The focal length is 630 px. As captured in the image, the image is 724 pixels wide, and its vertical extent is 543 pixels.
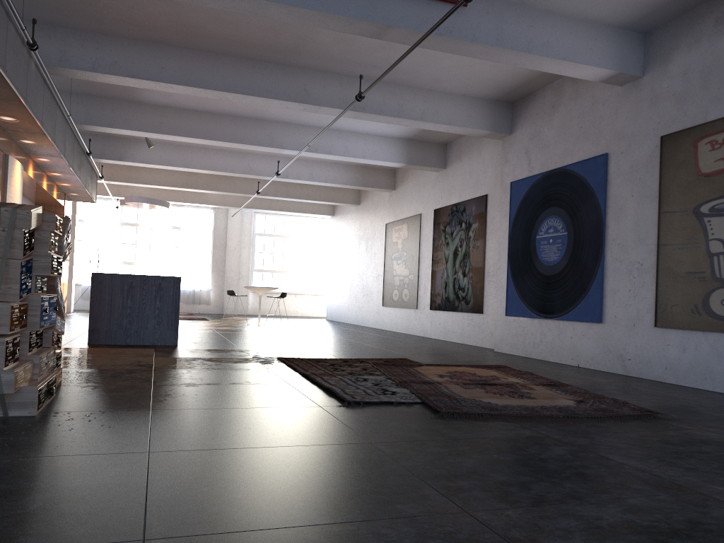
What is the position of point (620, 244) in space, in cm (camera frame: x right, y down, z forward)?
(277, -48, 748)

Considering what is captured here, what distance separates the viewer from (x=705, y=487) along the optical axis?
2744mm

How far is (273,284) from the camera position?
76.1 ft

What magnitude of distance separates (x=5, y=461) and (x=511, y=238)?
318 inches

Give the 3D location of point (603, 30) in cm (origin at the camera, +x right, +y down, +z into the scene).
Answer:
(242, -287, 707)

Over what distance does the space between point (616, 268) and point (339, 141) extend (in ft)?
20.7

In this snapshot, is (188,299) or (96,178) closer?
(96,178)

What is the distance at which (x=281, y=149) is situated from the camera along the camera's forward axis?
11.6 m

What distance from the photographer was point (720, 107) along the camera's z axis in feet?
20.4

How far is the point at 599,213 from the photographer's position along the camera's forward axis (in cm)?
785

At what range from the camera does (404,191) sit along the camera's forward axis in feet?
48.9

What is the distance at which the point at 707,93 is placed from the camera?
639 centimetres

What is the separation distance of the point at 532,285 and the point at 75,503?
7.72 metres

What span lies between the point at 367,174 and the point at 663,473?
42.4 ft

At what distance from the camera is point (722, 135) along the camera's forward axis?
6.16 metres

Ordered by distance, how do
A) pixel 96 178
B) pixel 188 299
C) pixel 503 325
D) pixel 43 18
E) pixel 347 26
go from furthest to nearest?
pixel 188 299 > pixel 96 178 > pixel 503 325 > pixel 43 18 > pixel 347 26

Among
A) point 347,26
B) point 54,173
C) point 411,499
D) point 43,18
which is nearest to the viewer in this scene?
point 411,499

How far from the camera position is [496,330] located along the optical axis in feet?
33.2

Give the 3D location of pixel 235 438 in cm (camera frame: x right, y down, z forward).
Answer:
(-81, 81, 329)

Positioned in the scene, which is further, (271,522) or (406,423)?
(406,423)

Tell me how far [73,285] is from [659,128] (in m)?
16.8

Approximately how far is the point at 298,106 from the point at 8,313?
6.15 m

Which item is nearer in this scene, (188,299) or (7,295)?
(7,295)
